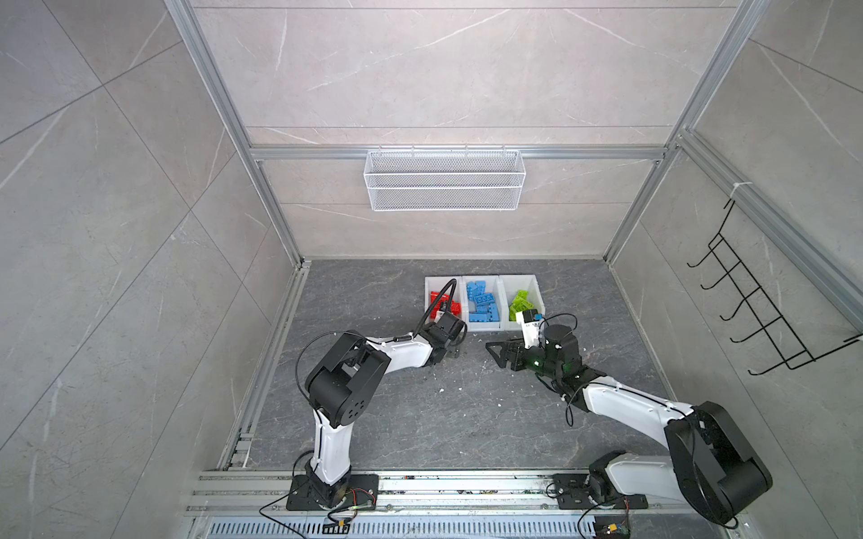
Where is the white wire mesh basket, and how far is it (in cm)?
(466, 172), 93.9 cm
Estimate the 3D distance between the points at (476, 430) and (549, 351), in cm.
30.7
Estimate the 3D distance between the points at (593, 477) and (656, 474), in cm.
16.4
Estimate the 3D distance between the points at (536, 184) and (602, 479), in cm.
80.7
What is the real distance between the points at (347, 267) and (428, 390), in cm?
56.3
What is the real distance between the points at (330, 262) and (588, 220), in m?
0.94
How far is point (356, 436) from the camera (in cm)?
83.3
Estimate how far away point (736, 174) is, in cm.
73.9
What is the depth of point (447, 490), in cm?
76.7
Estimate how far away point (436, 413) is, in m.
0.87
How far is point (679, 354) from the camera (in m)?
0.94
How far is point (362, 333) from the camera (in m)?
1.03
